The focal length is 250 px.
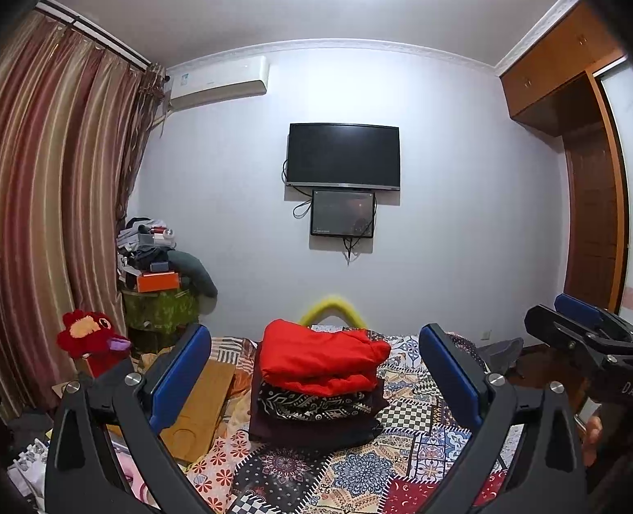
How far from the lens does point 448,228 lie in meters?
1.55

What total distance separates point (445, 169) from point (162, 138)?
222.4 cm

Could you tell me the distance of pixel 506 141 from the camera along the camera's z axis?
1.42 metres

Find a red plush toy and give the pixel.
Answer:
(89, 337)

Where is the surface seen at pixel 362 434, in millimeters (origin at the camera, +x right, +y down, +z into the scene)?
(103, 393, 447)

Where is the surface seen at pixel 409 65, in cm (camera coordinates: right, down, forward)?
(72.9, -148.7, 142.2)

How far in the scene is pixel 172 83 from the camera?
1.54 metres

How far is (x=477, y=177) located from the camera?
1.49 m

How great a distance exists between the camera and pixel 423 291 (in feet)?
5.32

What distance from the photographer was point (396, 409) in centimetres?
55.0

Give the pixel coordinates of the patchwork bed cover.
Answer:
(355, 477)

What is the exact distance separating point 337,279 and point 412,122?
1232mm

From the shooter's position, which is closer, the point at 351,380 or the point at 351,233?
the point at 351,380

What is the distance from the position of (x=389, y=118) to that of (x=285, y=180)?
2.817ft

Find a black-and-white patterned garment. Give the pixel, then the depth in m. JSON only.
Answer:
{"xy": [314, 404], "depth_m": 0.394}

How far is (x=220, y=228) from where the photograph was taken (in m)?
1.69

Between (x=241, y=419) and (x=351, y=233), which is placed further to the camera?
(x=351, y=233)

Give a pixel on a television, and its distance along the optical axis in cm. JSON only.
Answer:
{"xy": [342, 155], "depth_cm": 150.7}

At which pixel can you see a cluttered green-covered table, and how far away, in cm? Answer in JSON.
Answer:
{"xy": [161, 301], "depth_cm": 131.6}

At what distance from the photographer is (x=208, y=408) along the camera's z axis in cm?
63.2

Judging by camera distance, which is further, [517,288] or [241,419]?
[517,288]

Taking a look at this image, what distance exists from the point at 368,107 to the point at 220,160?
1.12m

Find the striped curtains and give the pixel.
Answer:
(49, 195)
